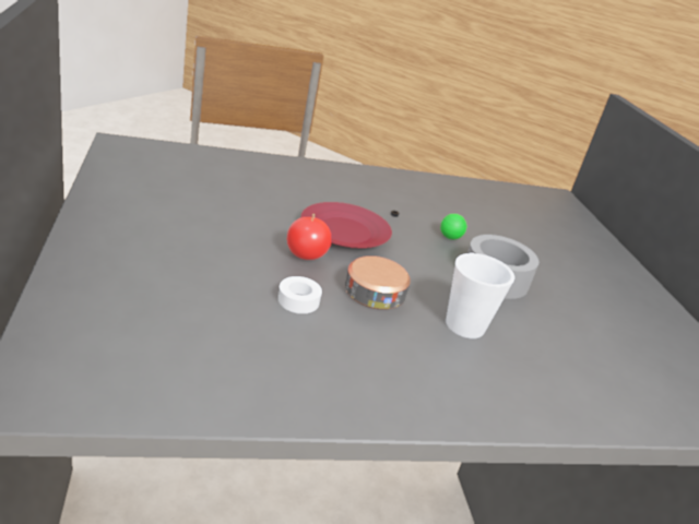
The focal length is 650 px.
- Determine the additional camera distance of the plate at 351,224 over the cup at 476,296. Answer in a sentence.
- How much farther the plate at 351,224 is than the cup at 476,296 from the camera: 0.241 m.
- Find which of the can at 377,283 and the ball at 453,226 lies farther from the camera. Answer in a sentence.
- In this photo, of the can at 377,283 and the ball at 453,226, the more distant one is the ball.
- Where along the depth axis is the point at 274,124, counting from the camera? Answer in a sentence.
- Judging by eye, the point at 274,124 is 2.284 m from the camera.
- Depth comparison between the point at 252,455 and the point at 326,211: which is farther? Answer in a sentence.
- From the camera's viewpoint, the farther of the point at 252,455 and the point at 326,211 is the point at 326,211.
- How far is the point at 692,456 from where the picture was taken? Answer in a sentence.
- The distance between the lens and the point at 692,456 is 0.756 m.
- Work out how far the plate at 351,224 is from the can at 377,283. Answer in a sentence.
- The segment joining the plate at 351,224 and the can at 377,283 has a length of 0.218 m.
